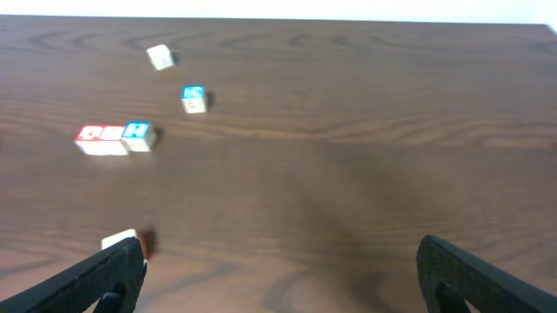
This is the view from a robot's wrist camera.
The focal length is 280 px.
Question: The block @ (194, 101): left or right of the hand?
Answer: left

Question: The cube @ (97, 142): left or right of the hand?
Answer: left

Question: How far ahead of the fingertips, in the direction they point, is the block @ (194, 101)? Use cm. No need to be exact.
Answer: 35cm

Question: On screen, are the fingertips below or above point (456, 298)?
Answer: above

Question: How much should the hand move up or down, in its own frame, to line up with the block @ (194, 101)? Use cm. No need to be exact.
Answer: 3cm down

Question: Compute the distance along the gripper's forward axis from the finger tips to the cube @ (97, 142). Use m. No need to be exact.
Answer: 0.28m

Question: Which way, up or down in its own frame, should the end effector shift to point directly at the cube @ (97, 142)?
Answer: down

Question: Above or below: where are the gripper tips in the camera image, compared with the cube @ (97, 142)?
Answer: below

